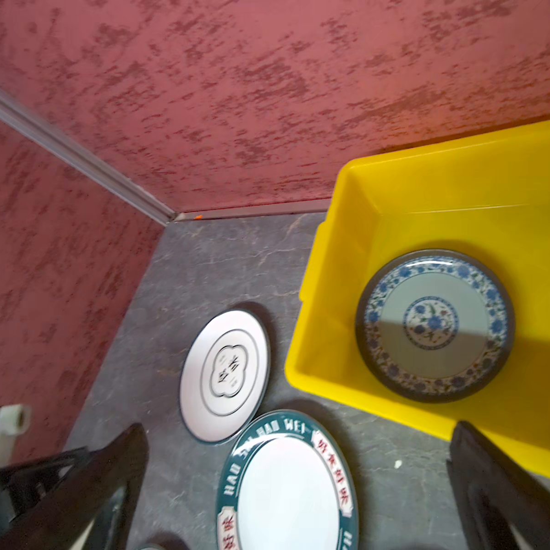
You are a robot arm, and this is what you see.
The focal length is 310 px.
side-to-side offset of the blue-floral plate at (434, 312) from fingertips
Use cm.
right by 14.6cm

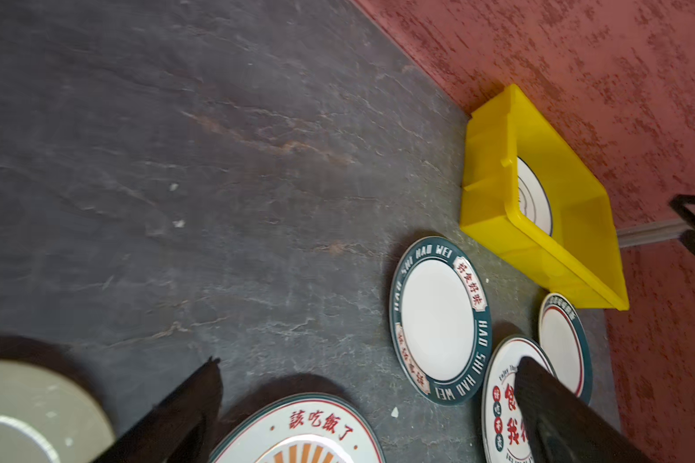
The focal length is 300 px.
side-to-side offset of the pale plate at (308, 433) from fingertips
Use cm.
left by 5.0cm

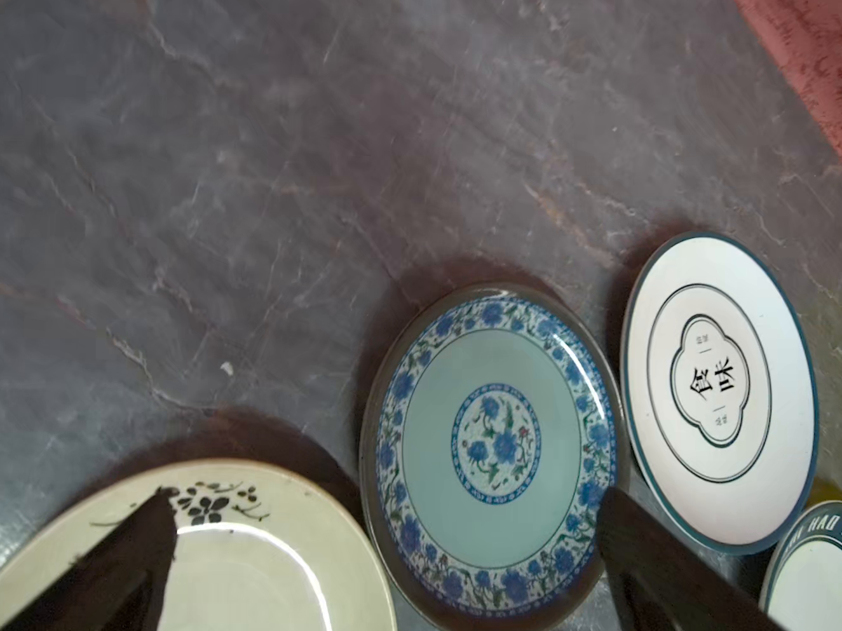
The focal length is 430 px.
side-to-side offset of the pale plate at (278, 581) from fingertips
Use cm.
left by 4.3cm

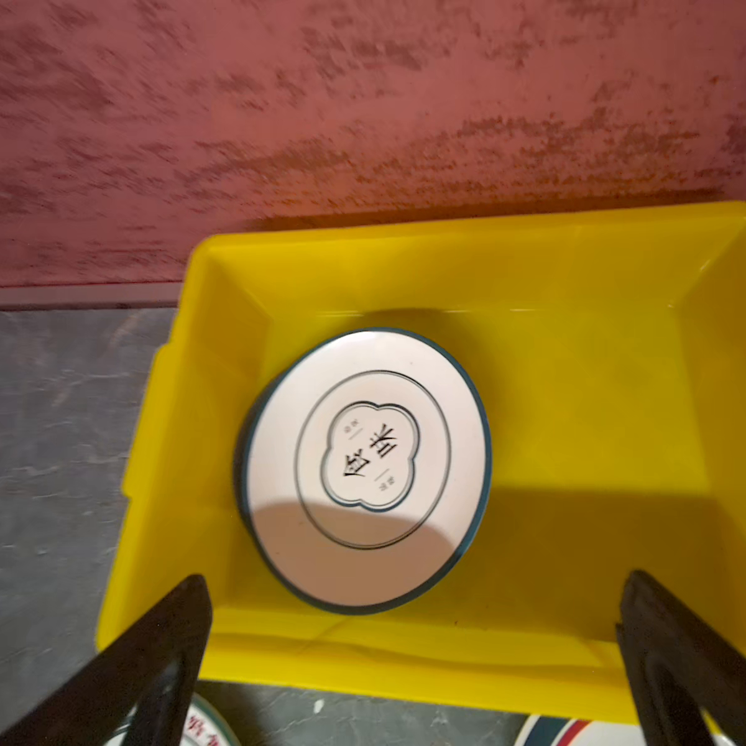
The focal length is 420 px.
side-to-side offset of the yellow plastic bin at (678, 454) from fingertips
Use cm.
right by 18.6cm

